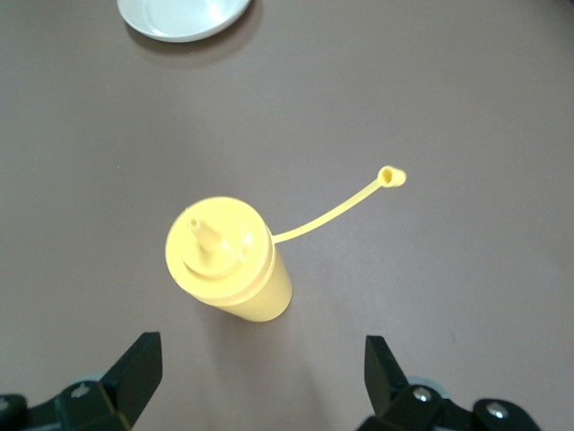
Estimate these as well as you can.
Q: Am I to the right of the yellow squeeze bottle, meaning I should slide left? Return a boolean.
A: true
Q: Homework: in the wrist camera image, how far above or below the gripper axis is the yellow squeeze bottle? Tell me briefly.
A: 34 millimetres up in the tool frame.
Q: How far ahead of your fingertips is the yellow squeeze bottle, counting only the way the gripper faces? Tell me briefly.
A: Looks like 25 millimetres.
